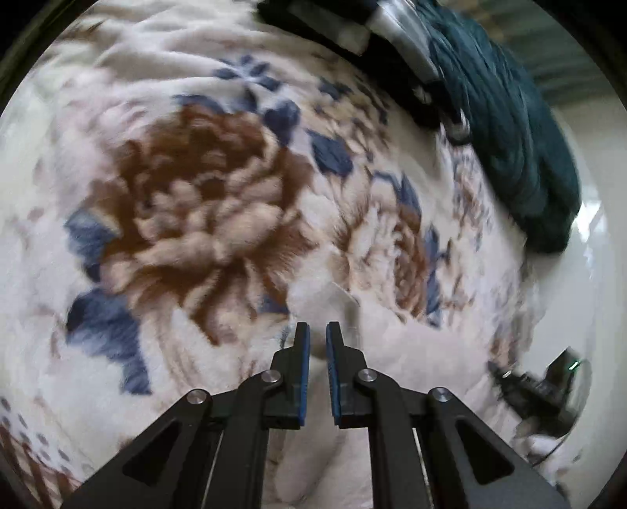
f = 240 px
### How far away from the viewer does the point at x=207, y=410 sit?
Approximately 6.0 cm

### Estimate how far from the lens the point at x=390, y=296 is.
Approximately 20.6 cm

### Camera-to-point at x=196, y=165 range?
Approximately 11.8 cm

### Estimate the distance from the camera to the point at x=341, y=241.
Approximately 17.7 cm

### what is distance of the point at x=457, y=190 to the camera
Approximately 31.3 cm

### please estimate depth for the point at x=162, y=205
Approximately 10.7 cm

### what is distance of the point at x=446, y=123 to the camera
Approximately 24.0 cm

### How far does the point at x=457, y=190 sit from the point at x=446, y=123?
Approximately 11.3 cm

